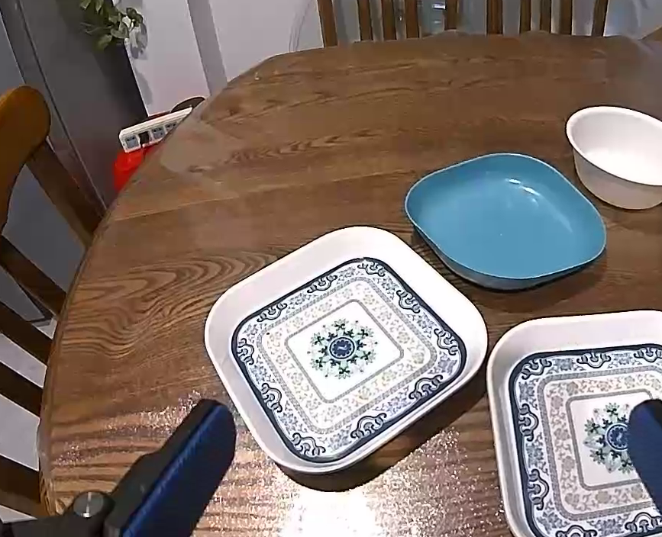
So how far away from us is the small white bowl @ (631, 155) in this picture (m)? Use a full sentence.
The depth of the small white bowl @ (631, 155) is 0.351 m.
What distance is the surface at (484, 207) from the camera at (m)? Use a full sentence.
The surface at (484, 207) is at a depth of 0.345 m.
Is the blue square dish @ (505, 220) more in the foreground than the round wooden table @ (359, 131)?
Yes
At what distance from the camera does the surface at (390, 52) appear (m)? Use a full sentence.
The scene depth at the surface at (390, 52) is 0.587 m.
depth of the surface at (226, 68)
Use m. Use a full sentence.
The distance between the lens and the surface at (226, 68) is 1.444 m.
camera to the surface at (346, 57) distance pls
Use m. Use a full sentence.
Looking through the camera, the surface at (346, 57) is about 0.593 m away.
